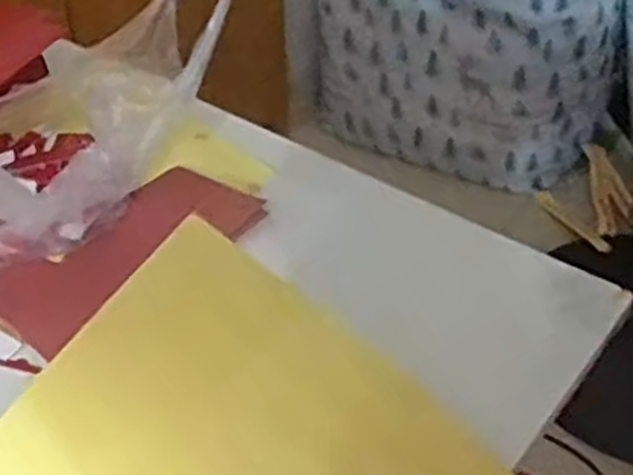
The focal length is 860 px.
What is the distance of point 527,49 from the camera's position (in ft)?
4.463

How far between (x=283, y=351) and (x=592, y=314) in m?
0.263

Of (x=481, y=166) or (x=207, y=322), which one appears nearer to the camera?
(x=207, y=322)

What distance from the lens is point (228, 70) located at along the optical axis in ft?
5.041

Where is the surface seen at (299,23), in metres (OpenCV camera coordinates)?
(-0.030, -0.379, 1.546)

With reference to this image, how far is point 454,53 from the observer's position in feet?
4.703

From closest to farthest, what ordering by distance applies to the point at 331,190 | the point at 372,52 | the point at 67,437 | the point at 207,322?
the point at 67,437, the point at 207,322, the point at 331,190, the point at 372,52

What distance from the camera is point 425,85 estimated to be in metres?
1.481

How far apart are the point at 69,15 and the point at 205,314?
2.896ft

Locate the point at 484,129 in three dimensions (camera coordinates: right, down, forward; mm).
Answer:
(284, -181, 1474)

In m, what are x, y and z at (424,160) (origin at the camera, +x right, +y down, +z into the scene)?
(0.191, -0.137, 1.543)

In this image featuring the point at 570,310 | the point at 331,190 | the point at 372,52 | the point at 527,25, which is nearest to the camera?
the point at 570,310

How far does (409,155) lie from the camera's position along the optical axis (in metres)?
1.546

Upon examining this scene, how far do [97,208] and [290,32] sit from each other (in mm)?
1022

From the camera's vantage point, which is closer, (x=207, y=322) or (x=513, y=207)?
(x=207, y=322)

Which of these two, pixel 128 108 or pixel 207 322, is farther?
pixel 128 108

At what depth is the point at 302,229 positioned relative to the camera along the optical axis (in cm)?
60.7

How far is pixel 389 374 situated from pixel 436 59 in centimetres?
113.0

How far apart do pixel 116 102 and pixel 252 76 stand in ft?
3.212

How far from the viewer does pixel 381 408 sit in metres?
0.382

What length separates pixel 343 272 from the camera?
588 millimetres

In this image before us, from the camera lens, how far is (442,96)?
1.478 m

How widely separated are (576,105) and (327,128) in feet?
1.446
